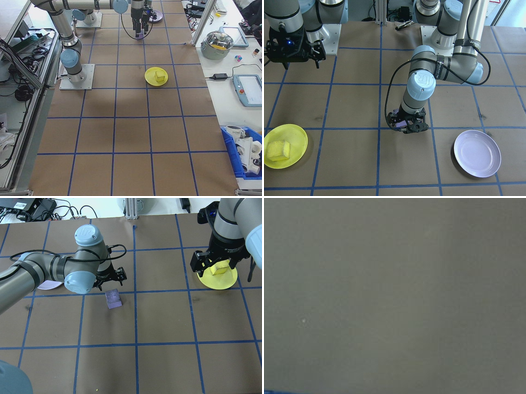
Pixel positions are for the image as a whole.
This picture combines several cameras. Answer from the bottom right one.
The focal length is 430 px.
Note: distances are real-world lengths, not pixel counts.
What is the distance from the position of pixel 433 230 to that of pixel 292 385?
97 mm

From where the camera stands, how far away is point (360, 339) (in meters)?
0.199

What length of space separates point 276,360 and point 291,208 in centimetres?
6.9

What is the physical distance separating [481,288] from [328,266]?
72mm

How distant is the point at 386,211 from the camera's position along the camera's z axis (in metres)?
0.193

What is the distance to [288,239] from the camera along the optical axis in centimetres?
18.6

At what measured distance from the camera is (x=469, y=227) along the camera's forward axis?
0.201 metres

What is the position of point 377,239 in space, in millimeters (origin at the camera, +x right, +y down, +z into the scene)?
(-8, -25, 194)

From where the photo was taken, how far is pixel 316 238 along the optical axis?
18.8 cm

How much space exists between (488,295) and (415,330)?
0.123 ft

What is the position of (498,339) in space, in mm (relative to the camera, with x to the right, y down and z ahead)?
(49, 21, 212)

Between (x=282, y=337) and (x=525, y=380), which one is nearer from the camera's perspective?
(x=282, y=337)

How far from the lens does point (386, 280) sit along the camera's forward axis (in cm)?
19.7

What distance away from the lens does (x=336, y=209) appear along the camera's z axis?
0.188 metres

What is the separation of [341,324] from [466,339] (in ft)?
0.196

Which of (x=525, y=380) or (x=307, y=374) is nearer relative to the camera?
(x=307, y=374)

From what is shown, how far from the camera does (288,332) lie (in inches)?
7.57

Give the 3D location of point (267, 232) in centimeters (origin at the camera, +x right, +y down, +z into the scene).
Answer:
(-5.6, -2.8, 18.4)

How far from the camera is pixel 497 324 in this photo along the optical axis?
0.693ft

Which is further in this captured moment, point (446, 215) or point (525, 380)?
point (525, 380)
